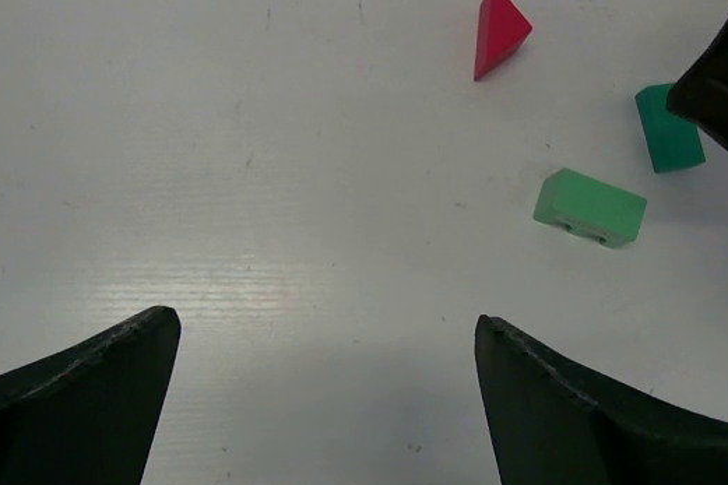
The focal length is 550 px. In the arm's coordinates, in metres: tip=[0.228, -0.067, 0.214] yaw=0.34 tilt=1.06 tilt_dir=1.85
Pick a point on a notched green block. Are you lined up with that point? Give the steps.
Notched green block: at (594, 208)
Spot straight below the gripper: (303, 343)
Offset right in the image ≈ 0.180 m
Offset up in the image ≈ 0.086 m
Image right, in the arm's axes = (cos(yaw), sin(yaw)) = (cos(0.34), sin(0.34)) = (0.943, 0.333)
Image up, in the arm's axes = (-sin(yaw), cos(yaw)) = (-0.333, 0.943)
Move = offset right * image right + offset up * image up = 0.180 * (0.943, 0.333) + 0.086 * (-0.333, 0.943) = (0.141, 0.141) m
New position = tip + move = (0.228, -0.067) + (0.141, 0.141) = (0.369, 0.074) m
Length of the move = sqrt(0.141^2 + 0.141^2) = 0.199 m
Lined up (within 0.02 m)? 0.199 >= 0.02, so no
